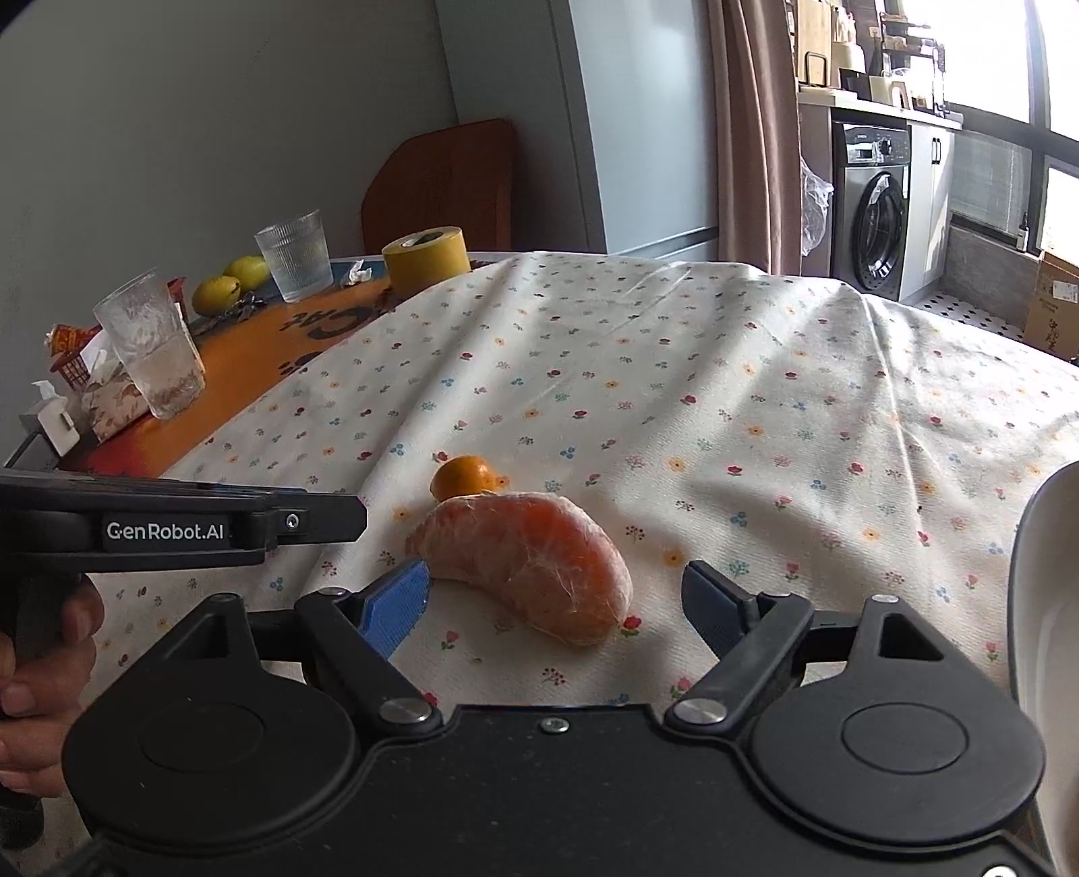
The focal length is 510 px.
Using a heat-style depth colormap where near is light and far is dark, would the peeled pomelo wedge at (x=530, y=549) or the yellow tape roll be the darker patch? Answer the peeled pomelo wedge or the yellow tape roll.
the yellow tape roll
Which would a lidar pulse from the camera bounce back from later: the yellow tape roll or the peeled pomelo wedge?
the yellow tape roll
